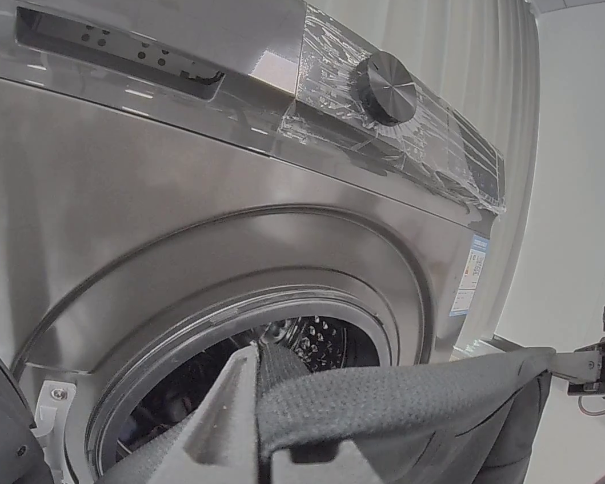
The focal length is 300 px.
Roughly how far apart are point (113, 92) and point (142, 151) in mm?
36

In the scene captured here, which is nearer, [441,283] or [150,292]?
[150,292]

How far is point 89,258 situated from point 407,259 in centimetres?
26.9

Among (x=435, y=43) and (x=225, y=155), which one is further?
(x=435, y=43)

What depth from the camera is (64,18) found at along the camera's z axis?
8.9 cm

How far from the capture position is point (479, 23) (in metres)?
1.22

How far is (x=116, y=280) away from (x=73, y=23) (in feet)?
0.48

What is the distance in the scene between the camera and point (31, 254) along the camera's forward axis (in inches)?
4.74

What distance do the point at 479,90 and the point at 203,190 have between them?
1.66 meters

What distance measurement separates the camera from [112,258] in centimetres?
14.7

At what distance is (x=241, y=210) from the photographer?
182 mm

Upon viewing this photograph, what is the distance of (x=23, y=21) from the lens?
0.266 feet

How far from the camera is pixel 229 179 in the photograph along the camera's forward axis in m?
0.17

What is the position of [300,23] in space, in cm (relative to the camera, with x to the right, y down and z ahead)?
(0.3, -14.6, 16.7)

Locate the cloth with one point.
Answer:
(384, 399)

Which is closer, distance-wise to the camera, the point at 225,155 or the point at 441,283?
the point at 225,155

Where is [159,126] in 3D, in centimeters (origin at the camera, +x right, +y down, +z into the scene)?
(-7.6, -6.1, 13.9)

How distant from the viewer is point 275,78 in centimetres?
15.9
